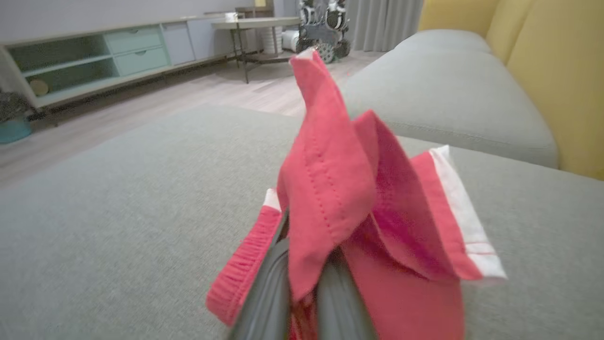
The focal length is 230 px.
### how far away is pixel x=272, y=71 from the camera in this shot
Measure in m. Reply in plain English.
The scene depth at pixel x=272, y=71 is 2.35 m.

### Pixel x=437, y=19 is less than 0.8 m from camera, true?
No.

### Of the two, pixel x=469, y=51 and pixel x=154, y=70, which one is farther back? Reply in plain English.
Comparing how far pixel x=469, y=51 and pixel x=154, y=70 are from the camera, the farther is pixel x=154, y=70.

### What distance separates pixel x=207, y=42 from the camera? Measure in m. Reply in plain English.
From the viewpoint of this photo, pixel x=207, y=42 is 2.14 m away.

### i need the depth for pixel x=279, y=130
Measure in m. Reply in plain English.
In this image, the depth of pixel x=279, y=130 is roughly 0.40 m.

